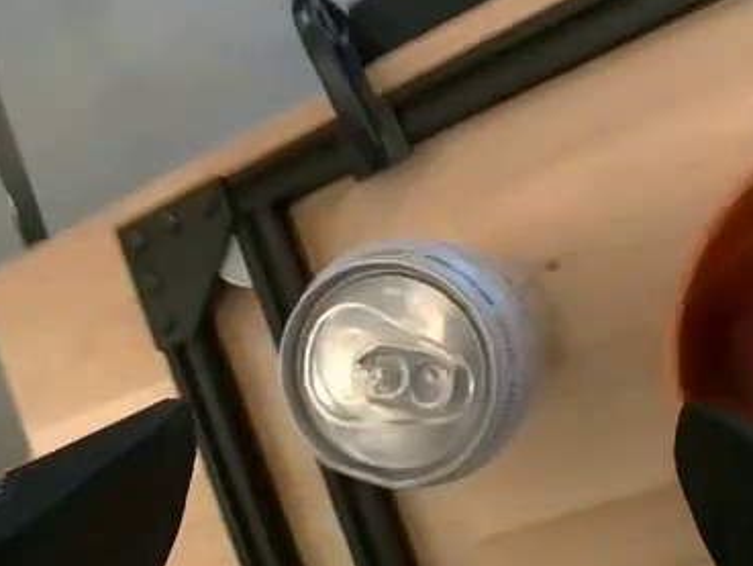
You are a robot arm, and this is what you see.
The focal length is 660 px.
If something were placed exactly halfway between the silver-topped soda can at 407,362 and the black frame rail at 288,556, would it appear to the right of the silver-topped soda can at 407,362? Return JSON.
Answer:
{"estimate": "no"}
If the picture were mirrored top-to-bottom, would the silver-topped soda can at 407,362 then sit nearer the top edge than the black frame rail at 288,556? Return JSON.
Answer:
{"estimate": "no"}
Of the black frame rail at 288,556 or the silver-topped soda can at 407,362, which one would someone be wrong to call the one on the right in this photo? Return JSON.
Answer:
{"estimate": "the black frame rail"}
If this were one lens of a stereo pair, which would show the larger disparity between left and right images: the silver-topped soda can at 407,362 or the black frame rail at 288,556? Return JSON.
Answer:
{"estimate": "the silver-topped soda can"}
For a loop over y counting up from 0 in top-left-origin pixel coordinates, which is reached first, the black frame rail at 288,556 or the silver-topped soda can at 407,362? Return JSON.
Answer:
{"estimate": "the silver-topped soda can"}
